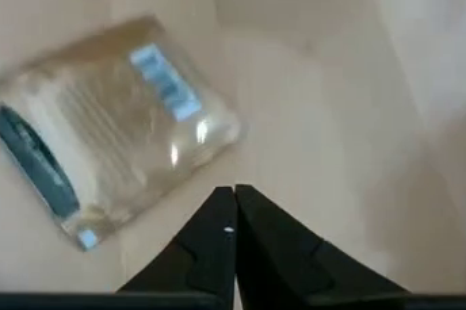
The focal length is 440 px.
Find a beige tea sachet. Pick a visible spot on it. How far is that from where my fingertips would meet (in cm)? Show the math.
Where the fingertips would meet: at (235, 208), depth: about 11.0 cm
Beige tea sachet: at (107, 127), depth: about 15.8 cm
Ahead = object depth - fingertip depth = 15.8 - 11.0 = 4.8 cm
Right of the fingertips: about -4.2 cm
Down from the fingertips: about -2.1 cm
Total distance = sqrt(ahead^2 + right^2 + down^2) = sqrt(4.8^2 + (-4.2)^2 + (-2.1)^2) = 6.7 cm
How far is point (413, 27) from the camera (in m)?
0.239
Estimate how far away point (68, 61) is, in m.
0.167
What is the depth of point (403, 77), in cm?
21.7
